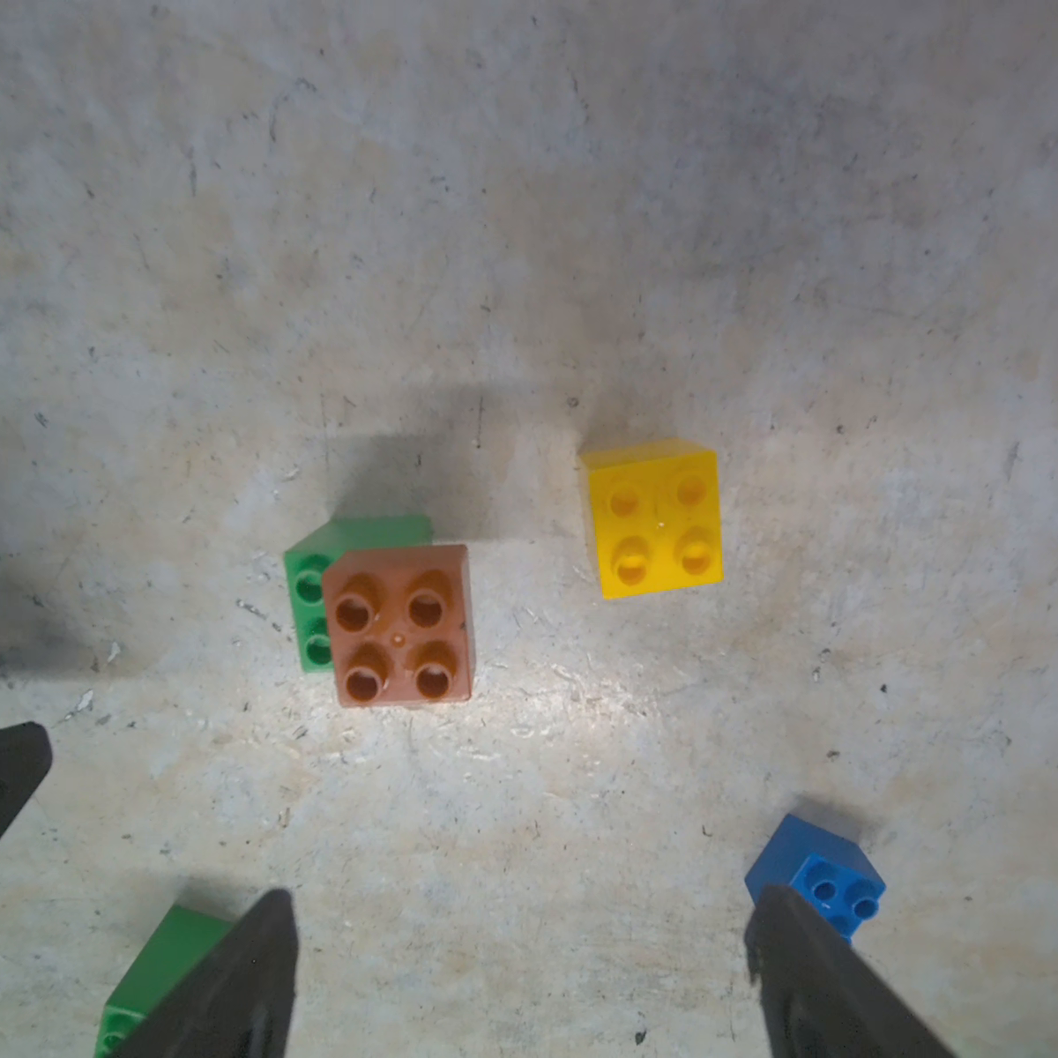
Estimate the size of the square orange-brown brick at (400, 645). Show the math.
Actual size ≈ 3.4 cm
Opposite edges: (392, 548), (405, 704)
Size in the image = sqrt((405 - 392)^2 + (704 - 548)^2) = 157 px
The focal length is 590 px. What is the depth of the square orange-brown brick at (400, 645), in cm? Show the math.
Depth = focal length * actual size / size in the image = 590 * 3.4 / 157 = 12.8 cm
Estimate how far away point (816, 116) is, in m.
0.159
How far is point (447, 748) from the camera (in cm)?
21.0
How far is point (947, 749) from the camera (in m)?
0.211
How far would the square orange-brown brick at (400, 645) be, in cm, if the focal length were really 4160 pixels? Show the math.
Depth = focal length * actual size / size in the image = 4160 * 3.4 / 157 = 90.1 cm
